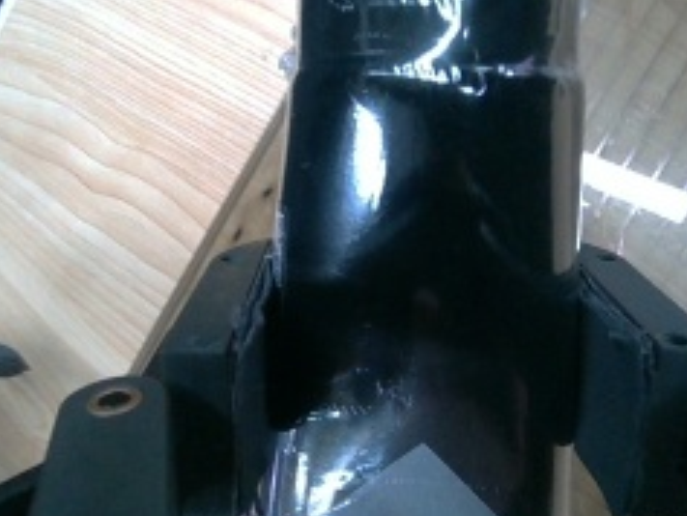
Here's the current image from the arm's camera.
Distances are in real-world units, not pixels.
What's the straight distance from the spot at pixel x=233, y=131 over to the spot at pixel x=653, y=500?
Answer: roughly 24.2 centimeters
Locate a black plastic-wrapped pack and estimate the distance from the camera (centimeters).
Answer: x=427, y=166, 7.5 centimeters
